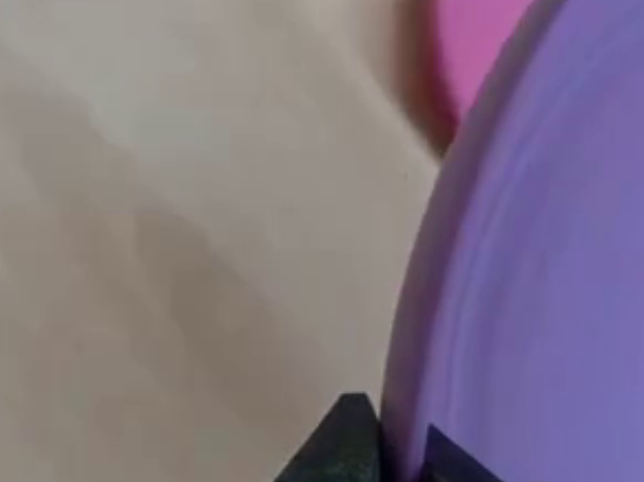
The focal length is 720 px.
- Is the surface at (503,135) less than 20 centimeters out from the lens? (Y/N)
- Y
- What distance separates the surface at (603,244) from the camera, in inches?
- 5.1 inches
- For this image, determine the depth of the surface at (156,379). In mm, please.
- 198 millimeters
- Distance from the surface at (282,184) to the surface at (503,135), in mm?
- 143 millimeters
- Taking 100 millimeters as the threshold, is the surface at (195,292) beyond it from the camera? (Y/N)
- Y
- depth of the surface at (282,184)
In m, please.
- 0.233 meters
